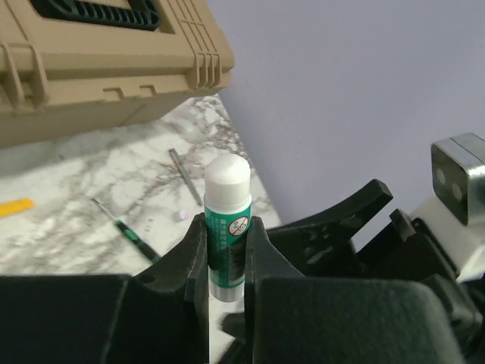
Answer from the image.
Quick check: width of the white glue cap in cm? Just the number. 1.7
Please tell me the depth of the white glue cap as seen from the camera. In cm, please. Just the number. 10.8
